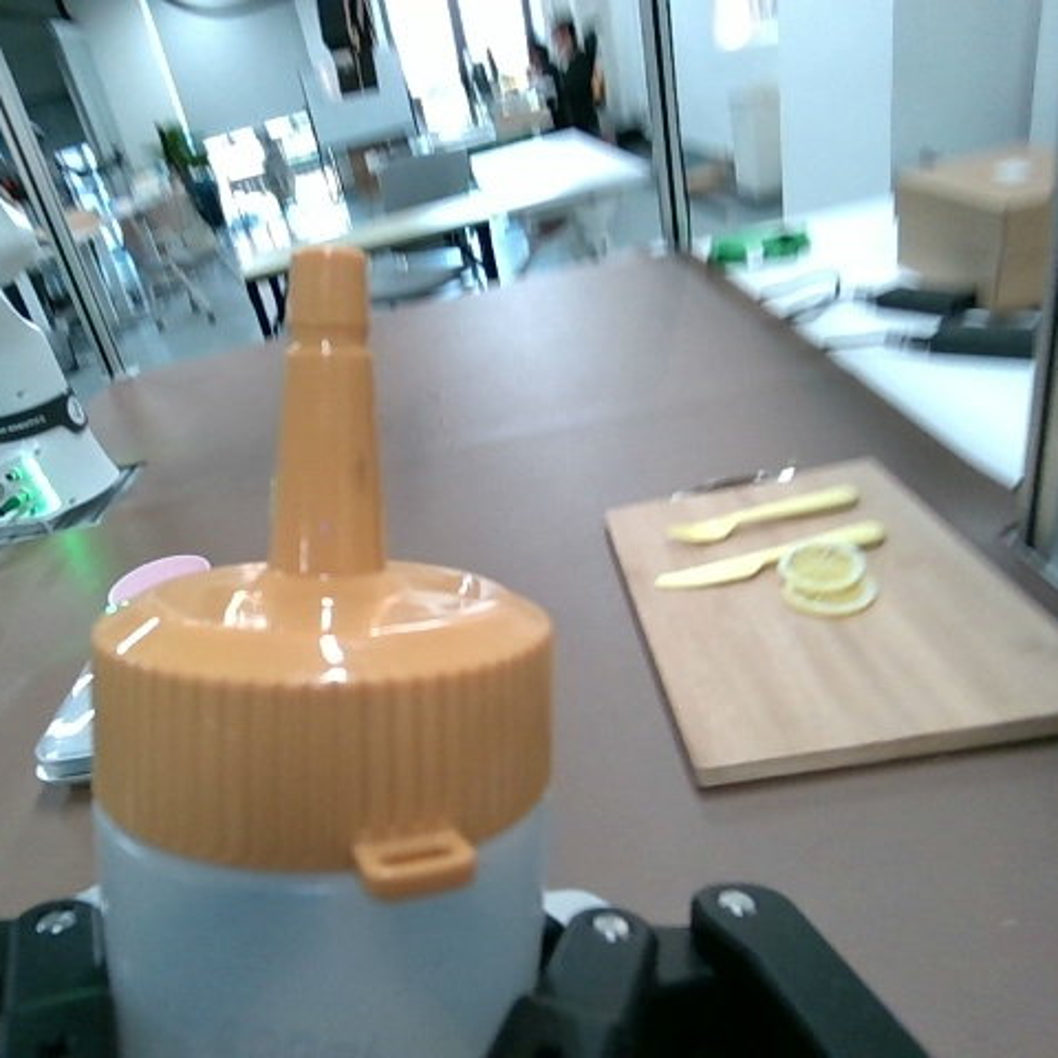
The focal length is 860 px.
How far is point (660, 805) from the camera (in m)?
0.498
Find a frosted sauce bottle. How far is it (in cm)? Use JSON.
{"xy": [322, 717], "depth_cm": 7.4}
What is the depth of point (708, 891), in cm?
10.7
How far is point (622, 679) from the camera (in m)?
0.600
